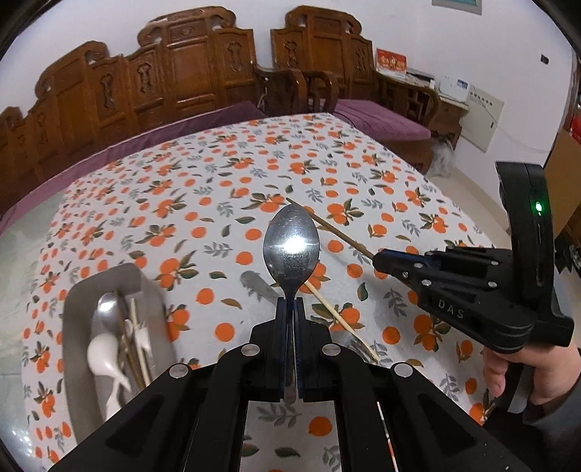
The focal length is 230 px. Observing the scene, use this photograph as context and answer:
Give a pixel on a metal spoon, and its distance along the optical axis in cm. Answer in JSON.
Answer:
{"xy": [291, 247], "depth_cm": 12.1}

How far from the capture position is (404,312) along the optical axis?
23.1cm

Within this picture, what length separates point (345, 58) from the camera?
1.12 metres

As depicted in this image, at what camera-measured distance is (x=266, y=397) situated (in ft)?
0.21

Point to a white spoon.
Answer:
(103, 352)

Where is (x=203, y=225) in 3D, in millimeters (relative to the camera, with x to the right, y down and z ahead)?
(-126, -16, 317)

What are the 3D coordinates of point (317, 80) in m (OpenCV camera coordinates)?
(0.112, -0.653, 0.806)

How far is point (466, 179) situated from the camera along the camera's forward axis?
134.4cm

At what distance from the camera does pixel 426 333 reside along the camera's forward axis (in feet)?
0.70

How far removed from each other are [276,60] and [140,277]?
1.32 meters

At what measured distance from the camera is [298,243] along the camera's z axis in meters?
0.12

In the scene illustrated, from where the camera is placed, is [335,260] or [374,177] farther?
[374,177]

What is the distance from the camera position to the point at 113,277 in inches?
7.98

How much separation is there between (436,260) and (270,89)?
1.00 metres

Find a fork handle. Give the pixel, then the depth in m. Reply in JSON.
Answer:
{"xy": [368, 353], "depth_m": 0.201}

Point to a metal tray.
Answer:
[78, 303]

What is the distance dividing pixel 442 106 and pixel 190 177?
1.52 metres

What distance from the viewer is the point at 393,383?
0.06m

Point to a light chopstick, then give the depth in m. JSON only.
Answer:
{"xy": [338, 316], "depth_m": 0.226}

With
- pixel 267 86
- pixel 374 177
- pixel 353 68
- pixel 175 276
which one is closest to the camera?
pixel 175 276

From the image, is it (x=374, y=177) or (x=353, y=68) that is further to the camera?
(x=353, y=68)

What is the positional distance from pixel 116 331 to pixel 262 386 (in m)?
0.24
